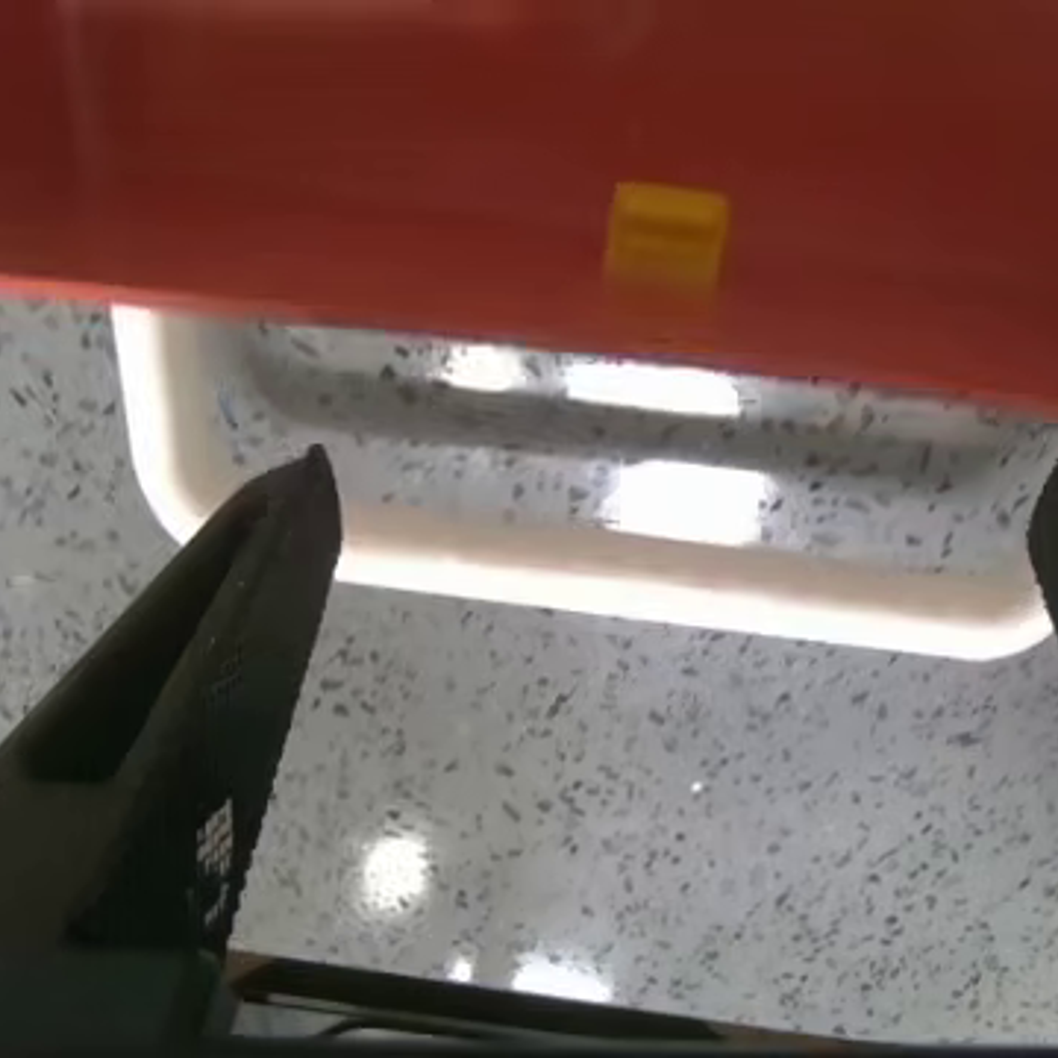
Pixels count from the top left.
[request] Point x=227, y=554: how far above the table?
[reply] Approx. 83 millimeters
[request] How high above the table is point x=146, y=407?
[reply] Approx. 38 millimeters
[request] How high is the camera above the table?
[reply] Approx. 168 millimeters
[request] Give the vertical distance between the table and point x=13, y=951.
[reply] Approx. 128 millimeters
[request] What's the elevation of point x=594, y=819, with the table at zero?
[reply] Approx. 0 millimeters
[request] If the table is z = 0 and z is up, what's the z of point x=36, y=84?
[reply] Approx. 18 millimeters
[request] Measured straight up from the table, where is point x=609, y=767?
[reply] Approx. 0 millimeters
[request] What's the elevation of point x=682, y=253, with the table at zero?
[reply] Approx. 41 millimeters
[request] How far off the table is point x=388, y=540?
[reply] Approx. 37 millimeters
